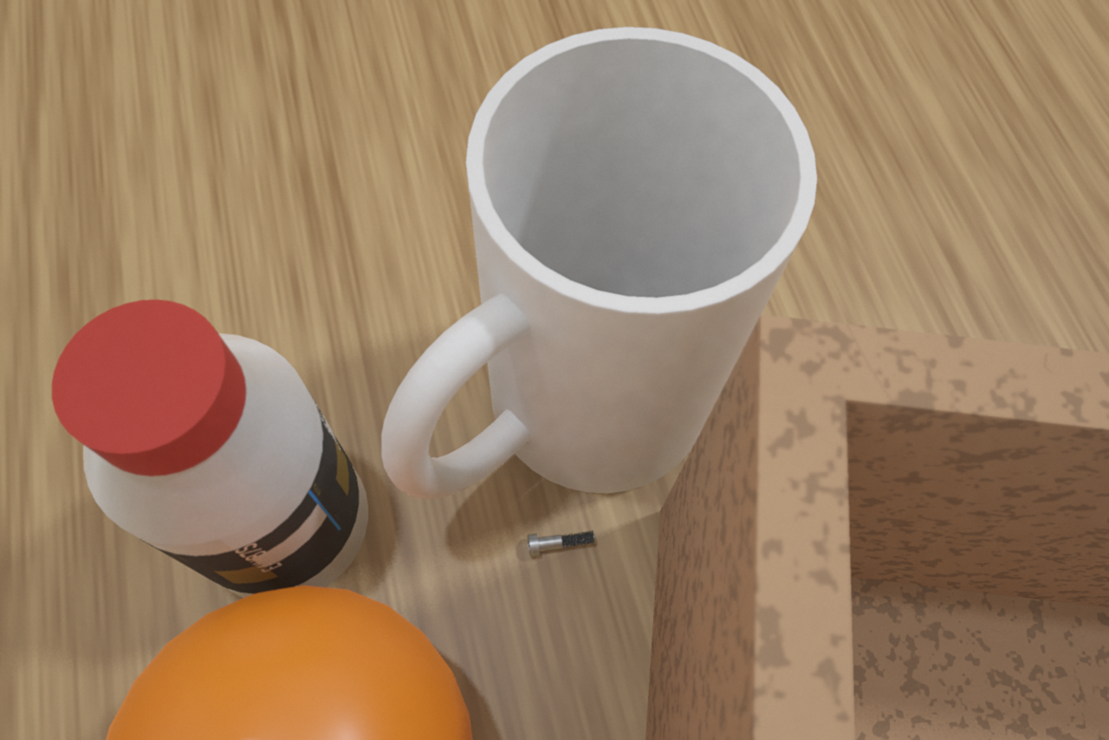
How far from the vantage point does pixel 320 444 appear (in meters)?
0.191

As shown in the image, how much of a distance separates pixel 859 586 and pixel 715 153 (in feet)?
0.412

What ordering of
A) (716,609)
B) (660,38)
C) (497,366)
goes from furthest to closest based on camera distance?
(497,366) > (660,38) > (716,609)

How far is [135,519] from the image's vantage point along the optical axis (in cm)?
17.0

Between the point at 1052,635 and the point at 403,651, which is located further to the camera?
the point at 1052,635

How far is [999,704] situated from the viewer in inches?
8.98

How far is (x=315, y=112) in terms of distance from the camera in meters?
0.306

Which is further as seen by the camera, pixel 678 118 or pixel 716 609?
pixel 678 118

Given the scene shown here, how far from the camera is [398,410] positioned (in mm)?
169

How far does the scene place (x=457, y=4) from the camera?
329 mm

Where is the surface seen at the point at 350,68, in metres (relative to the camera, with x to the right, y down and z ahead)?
(-0.074, -0.109, 0.315)

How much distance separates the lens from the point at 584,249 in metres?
0.249

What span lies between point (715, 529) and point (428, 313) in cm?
14.2

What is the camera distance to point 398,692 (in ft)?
0.562

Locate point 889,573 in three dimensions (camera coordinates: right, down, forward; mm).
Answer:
(89, 54, 232)

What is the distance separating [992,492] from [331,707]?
0.131 m

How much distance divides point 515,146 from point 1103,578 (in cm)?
17.5

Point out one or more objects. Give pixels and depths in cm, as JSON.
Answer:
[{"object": "bolt", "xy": [558, 542], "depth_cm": 24.1}]
